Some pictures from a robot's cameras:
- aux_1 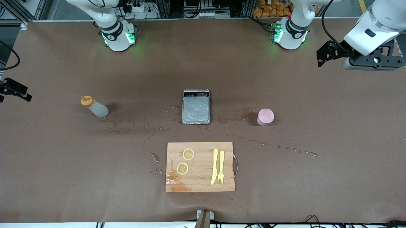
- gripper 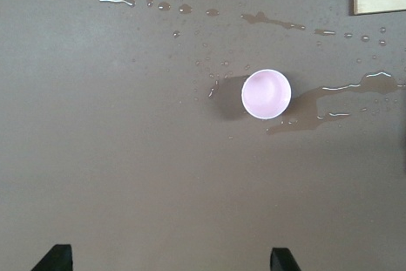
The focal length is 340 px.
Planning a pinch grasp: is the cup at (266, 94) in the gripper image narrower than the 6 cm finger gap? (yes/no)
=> No
